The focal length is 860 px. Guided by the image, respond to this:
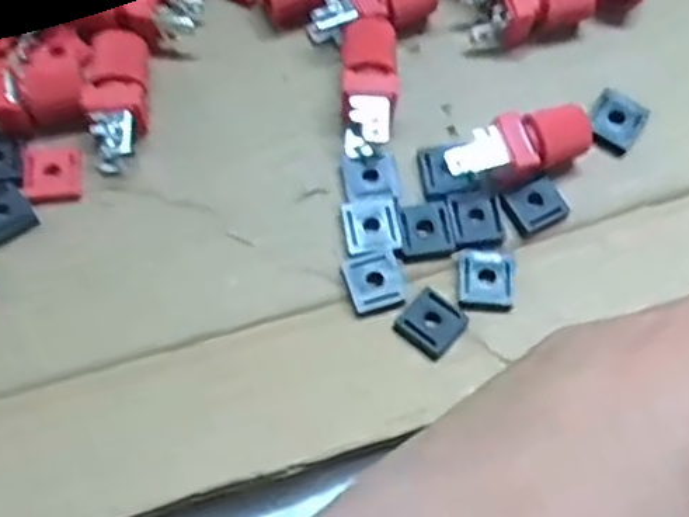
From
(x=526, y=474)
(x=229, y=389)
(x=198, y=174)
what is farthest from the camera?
(x=198, y=174)

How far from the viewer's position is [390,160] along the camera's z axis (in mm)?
216

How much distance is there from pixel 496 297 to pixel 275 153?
6.6cm

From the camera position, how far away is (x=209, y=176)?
216 millimetres

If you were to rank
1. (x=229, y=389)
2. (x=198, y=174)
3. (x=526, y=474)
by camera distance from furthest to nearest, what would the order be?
(x=198, y=174) → (x=229, y=389) → (x=526, y=474)

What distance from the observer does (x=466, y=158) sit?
21.5cm

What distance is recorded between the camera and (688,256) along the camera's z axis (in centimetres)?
20.2

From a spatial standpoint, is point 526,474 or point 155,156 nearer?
point 526,474

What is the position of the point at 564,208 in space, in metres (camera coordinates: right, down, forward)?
(0.054, -0.012, 0.211)

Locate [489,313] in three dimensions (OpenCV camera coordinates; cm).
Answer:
(3.4, 1.3, 20.3)

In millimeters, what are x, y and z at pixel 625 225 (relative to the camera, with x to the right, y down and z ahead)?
(69, -8, 214)

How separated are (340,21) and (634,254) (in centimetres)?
9.3

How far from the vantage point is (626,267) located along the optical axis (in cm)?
20.5

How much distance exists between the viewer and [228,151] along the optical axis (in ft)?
0.72

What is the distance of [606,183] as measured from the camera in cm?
21.9

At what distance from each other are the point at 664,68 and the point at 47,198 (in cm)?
16.5

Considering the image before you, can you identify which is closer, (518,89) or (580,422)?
(580,422)

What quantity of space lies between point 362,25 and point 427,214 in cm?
5.1

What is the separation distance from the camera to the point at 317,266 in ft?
0.68

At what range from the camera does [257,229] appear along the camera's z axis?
210mm

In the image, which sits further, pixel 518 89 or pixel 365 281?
pixel 518 89

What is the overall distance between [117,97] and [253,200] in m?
0.04

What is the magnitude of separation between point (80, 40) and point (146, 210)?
51 millimetres
